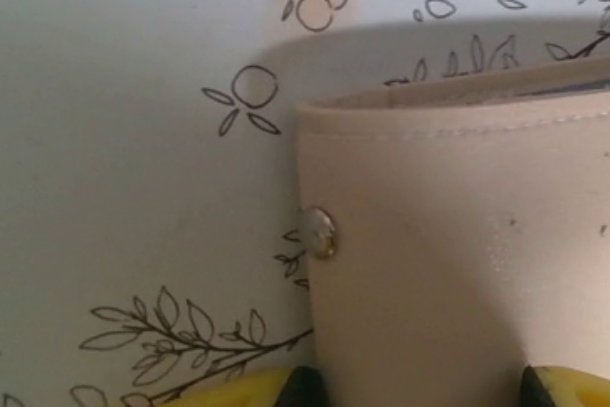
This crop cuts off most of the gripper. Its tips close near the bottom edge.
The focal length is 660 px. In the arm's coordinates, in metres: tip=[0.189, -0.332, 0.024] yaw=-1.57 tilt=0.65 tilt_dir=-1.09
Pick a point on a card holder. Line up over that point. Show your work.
Card holder: at (506, 209)
Where the gripper would land: (414, 397)
Offset right in the image ~ 0.009 m
Offset up in the image ~ 0.028 m
Image right, in the arm's axes = (cos(yaw), sin(yaw)) = (cos(-1.57), sin(-1.57)) = (0.001, -1.000)
Image up, in the arm's axes = (-sin(yaw), cos(yaw)) = (1.000, 0.001)
Move = offset right * image right + offset up * image up = 0.009 * (0.001, -1.000) + 0.028 * (1.000, 0.001) = (0.028, -0.009) m
Target = tip + move = (0.189, -0.332) + (0.028, -0.009) = (0.217, -0.341) m
Distance to move = sqrt(0.028**2 + (-0.009)**2) = 0.029 m
Lined up before the move (within 0.02 m)? 0.029 >= 0.02, so no
